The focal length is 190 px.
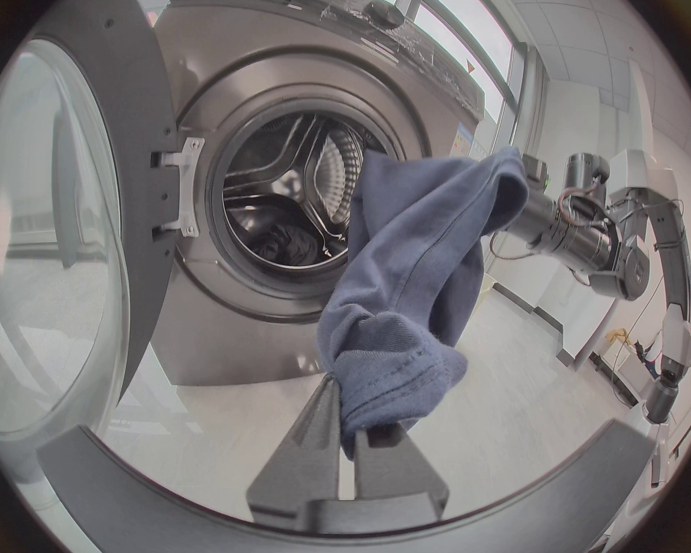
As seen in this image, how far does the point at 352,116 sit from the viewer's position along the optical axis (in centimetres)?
22.0

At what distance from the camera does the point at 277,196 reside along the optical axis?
486mm

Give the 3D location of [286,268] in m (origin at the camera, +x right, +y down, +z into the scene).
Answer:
(-0.118, -0.015, 0.376)

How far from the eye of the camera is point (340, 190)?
578 millimetres

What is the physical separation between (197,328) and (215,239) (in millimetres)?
174

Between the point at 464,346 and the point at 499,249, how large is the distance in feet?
5.554

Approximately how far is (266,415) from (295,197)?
0.570 meters

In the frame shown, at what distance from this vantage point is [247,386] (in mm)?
430

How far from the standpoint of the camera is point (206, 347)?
1.040ft

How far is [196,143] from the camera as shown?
165mm

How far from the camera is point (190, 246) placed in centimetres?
22.8

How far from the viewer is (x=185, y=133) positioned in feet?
0.501

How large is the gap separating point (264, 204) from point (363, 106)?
362 millimetres

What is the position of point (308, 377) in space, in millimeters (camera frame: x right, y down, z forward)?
(-105, 290, 515)

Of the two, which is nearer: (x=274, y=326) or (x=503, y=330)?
(x=274, y=326)

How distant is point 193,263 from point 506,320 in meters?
1.915

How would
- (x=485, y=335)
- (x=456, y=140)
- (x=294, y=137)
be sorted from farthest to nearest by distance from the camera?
(x=485, y=335) > (x=294, y=137) > (x=456, y=140)

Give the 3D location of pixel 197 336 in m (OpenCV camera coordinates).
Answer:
(-0.273, 0.113, 0.296)

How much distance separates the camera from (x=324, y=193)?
0.555m

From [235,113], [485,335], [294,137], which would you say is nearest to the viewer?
[235,113]

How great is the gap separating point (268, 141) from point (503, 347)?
1.476 m

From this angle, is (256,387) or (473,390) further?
(473,390)

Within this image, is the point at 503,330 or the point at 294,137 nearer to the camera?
the point at 294,137
